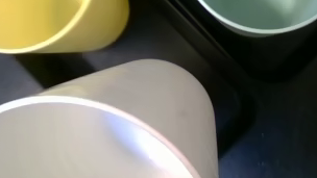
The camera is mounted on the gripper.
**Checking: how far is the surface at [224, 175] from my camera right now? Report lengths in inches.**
The depth is 8.5 in.

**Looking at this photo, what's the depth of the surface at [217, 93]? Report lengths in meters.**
Its depth is about 0.218 m.

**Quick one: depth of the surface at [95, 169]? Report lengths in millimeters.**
The camera is 137 mm from the surface at [95, 169].

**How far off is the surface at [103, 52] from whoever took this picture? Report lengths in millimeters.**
It's roughly 235 mm from the lens.

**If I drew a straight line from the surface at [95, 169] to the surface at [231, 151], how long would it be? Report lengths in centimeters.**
Best guess: 10.5 cm.

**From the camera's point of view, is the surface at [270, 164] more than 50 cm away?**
No

